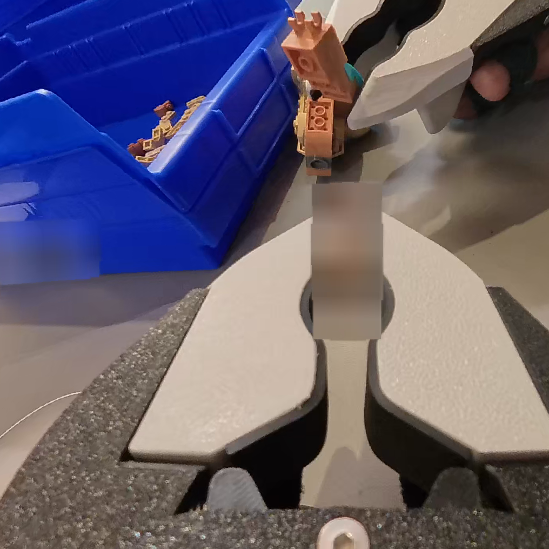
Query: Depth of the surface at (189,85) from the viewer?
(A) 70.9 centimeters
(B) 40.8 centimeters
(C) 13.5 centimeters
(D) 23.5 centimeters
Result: B
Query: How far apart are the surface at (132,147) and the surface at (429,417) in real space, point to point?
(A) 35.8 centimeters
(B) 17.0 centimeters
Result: A
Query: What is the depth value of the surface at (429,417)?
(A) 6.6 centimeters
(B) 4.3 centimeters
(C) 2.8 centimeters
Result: A
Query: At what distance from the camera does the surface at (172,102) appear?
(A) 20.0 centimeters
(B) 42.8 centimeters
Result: B
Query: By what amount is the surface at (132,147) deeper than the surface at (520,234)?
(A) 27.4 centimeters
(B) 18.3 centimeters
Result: B
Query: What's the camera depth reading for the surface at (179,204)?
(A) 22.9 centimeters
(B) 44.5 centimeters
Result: A
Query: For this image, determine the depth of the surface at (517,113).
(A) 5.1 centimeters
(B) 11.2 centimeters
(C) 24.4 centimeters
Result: C
